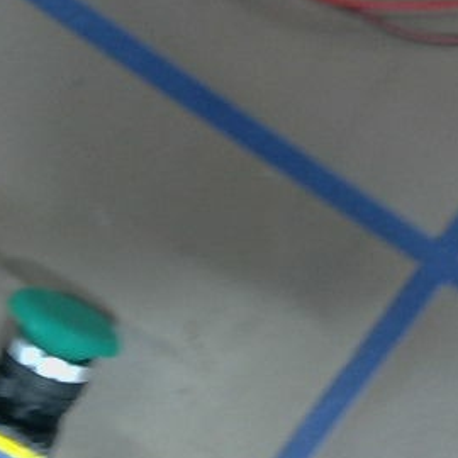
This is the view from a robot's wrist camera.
Along the camera's viewing axis, the green button is 9.6 inches out.
The longest measurement of the green button is around 1.5 inches.
